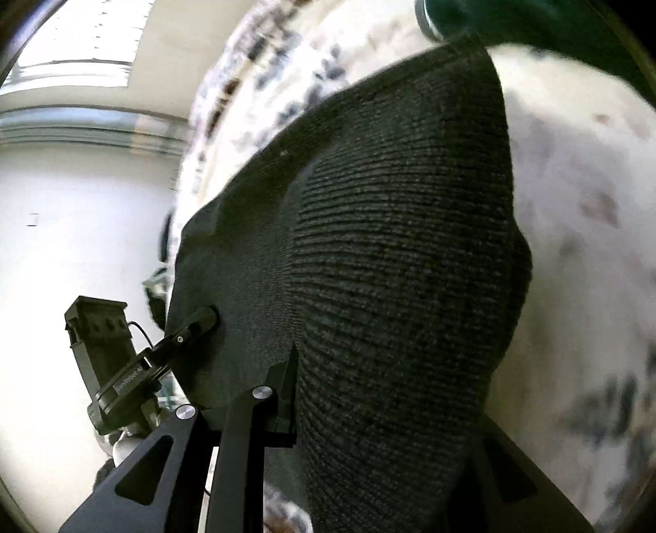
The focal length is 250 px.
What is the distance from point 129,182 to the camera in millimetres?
1448

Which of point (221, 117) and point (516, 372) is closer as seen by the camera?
point (516, 372)

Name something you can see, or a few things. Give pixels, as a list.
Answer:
- wall (82, 245)

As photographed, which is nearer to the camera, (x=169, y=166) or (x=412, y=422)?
(x=412, y=422)

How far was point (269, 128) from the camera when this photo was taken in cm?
24.4

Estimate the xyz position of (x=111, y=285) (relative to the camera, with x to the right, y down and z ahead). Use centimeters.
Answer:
(-158.3, 4.2, 137.7)

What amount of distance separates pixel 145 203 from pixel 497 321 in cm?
219.0

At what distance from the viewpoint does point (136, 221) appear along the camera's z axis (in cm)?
151.2

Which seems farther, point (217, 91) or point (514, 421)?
point (217, 91)

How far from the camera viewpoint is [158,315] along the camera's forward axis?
1.37 metres

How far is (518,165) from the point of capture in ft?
0.28

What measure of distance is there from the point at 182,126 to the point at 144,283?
1.15 metres

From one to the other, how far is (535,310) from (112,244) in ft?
7.03

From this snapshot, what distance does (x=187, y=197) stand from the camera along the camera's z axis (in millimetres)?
503

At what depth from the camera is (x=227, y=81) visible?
40.0 centimetres

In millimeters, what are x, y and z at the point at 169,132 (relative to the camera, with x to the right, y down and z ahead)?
(-1135, -1065, 1347)

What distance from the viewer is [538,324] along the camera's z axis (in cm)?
8.4

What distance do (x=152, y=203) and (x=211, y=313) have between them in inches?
78.75
